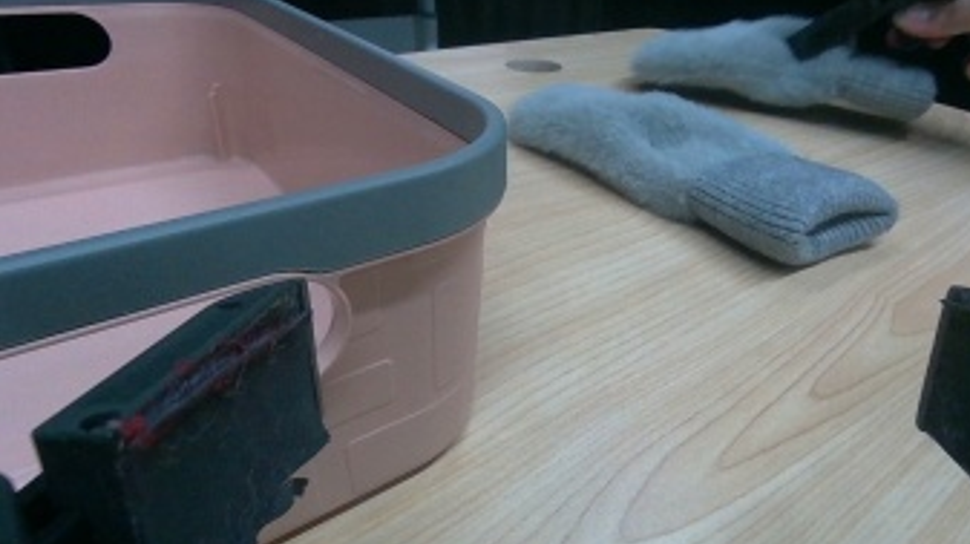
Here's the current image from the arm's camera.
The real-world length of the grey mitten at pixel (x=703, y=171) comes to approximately 21 centimeters.
